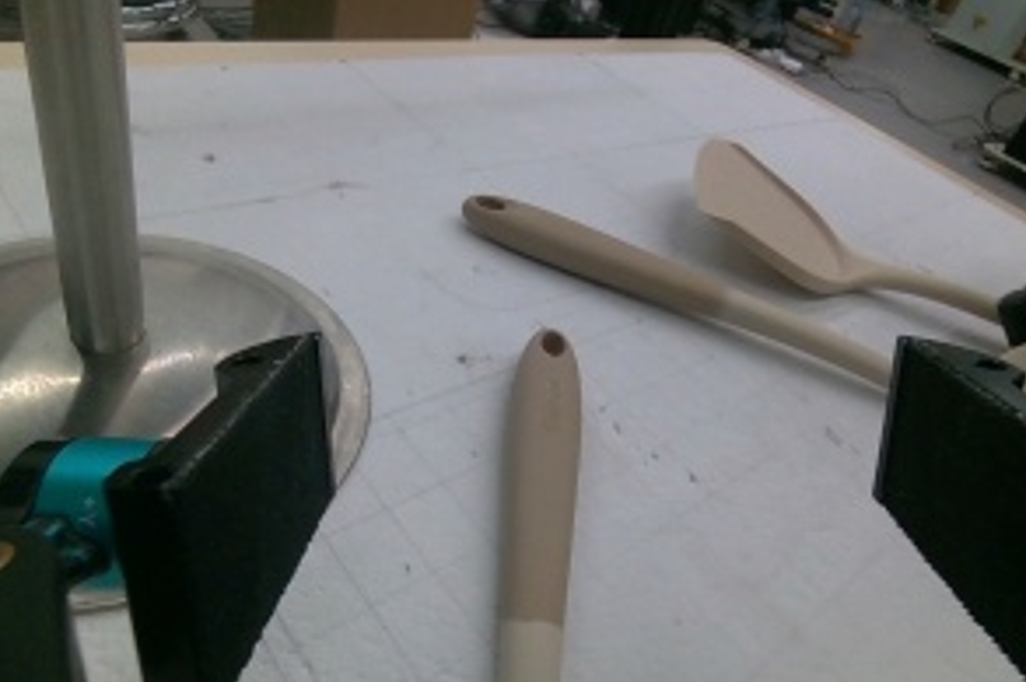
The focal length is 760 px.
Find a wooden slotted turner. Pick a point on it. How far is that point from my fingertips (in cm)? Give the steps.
Where the fingertips would meet: pixel (597, 395), depth ~ 11.4 cm
Wooden slotted turner: pixel (541, 505), depth ~ 21.4 cm
Ahead = object depth - fingertip depth = 21.4 - 11.4 = 10.0 cm
Right of the fingertips ~ -0.7 cm
Down from the fingertips ~ 3.8 cm
Distance = sqrt(ahead**2 + right**2 + down**2) = sqrt(10.0**2 + (-0.7)**2 + 3.8**2) = 10.7 cm
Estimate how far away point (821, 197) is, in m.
0.49
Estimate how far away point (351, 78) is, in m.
0.43
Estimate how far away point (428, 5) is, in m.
1.89
